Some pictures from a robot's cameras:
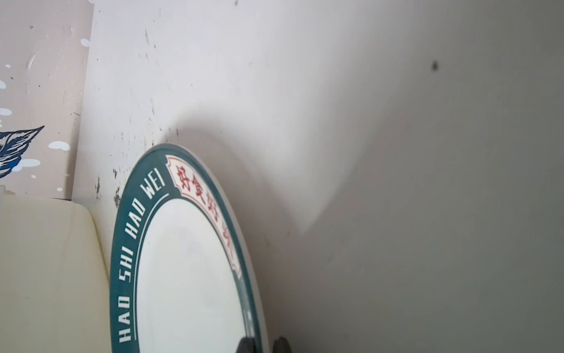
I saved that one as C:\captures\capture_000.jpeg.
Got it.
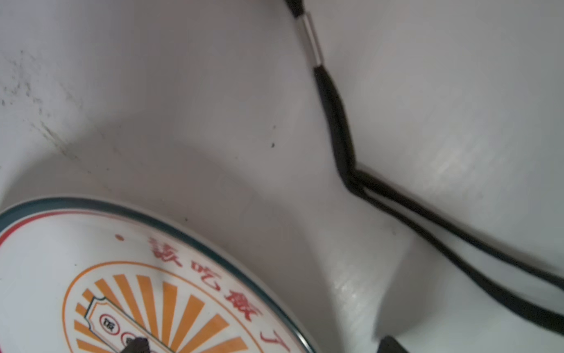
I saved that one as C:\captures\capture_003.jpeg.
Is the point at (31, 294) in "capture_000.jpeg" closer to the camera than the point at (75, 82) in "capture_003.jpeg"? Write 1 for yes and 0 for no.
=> 0
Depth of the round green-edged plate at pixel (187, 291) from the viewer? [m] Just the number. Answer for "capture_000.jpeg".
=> 0.143
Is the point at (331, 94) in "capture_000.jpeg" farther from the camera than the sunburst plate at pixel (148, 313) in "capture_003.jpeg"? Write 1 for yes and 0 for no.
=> 0
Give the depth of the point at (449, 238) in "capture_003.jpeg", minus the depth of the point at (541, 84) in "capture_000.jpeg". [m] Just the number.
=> 0.028
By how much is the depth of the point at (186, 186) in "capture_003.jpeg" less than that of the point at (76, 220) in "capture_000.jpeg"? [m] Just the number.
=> 0.204
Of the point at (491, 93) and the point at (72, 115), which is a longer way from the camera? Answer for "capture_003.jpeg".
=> point at (72, 115)
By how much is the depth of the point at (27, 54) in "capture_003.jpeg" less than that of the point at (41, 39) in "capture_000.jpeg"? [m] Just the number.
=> 0.236
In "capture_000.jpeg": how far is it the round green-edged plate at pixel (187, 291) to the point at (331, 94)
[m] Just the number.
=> 0.119
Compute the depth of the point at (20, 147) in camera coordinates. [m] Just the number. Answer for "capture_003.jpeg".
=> 0.106
